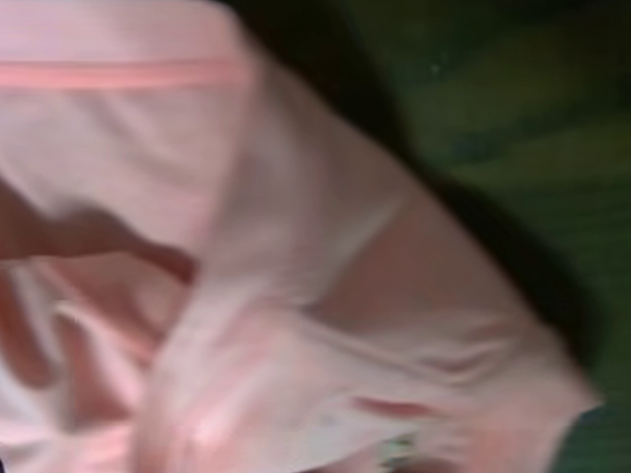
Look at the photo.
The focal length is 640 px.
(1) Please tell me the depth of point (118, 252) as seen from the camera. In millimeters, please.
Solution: Approx. 160 mm
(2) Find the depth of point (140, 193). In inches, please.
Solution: Approx. 6.2 in
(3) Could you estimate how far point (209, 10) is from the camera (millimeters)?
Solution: Approx. 144 mm
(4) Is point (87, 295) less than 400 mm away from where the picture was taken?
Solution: Yes
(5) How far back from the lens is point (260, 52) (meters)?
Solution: Approx. 0.146 m
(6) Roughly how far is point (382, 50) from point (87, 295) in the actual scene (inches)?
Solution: Approx. 3.6 in
